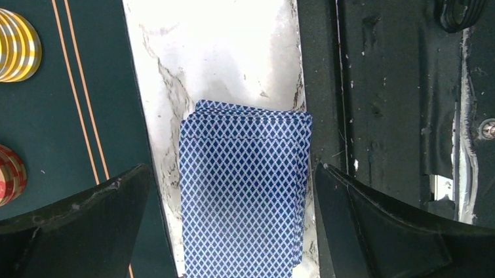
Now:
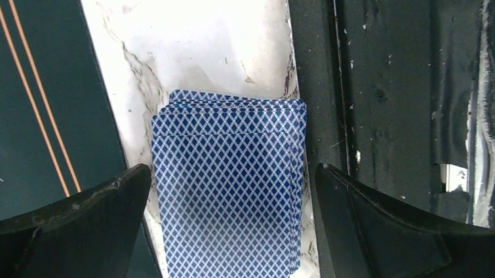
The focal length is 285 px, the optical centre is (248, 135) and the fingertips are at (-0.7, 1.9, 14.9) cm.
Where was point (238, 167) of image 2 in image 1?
[251, 167]
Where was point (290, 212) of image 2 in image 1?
[295, 209]
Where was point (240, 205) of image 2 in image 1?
[251, 201]
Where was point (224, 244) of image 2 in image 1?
[236, 236]
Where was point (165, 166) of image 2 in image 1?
[189, 164]
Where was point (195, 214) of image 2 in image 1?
[212, 208]
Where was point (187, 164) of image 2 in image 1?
[208, 163]
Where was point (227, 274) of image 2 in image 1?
[236, 264]
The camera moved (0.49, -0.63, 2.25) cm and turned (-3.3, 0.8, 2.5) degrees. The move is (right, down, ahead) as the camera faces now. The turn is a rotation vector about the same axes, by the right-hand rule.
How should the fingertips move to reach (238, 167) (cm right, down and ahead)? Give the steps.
In image 1: (251, 167)
Lens distortion: small
Corrected for the turn = (251, 167) rotated by (3.3, -0.8, -2.5) degrees = (248, 150)
Disparity in y = 150 - 167 = -17 px
Pixels from centre = 150 - 135 = 15 px
Depth = (focal length * move down - pixels from centre * move ahead) / disparity = (285 * (-0.63) - 15 * 2.25) / (-17) = (-179.55 - 33.75) / (-17) = -213.3 / (-17) = 12.5 cm
Right of the camera = (x - centre x) * depth / focal length = (238 - 248) * 12.5 / 285 = -0.4 cm
Down from the camera = (y - centre y) * depth / focal length = (167 - 135) * 12.5 / 285 = 1.4 cm
From the fingertips = (right, down, depth) - fingertips = (-0.4, 1.4, 12.5) - (-0.7, 1.9, 14.9) = (0.3, -0.5, -2.4) cm
If I closed now, would that point be between the fingertips? no
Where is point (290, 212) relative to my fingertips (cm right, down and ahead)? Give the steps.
In image 1: (295, 209)
Lens distortion: small
Corrected for the turn = (295, 209) rotated by (3.3, -0.8, -2.5) degrees = (293, 190)
Disparity in y = 190 - 212 = -22 px
Pixels from centre = 190 - 135 = 55 px
Depth = (focal length * move down - pixels from centre * move ahead) / disparity = (285 * (-0.63) - 55 * 2.25) / (-22) = (-179.55 - 123.75) / (-22) = -303.3 / (-22) = 13.8 cm
Right of the camera = (x - centre x) * depth / focal length = (290 - 248) * 13.8 / 285 = 2.0 cm
Down from the camera = (y - centre y) * depth / focal length = (212 - 135) * 13.8 / 285 = 3.7 cm
From the fingertips = (right, down, depth) - fingertips = (2.0, 3.7, 13.8) - (-0.7, 1.9, 14.9) = (2.7, 1.8, -1.1) cm
If I closed now, would that point be between the fingertips? maybe
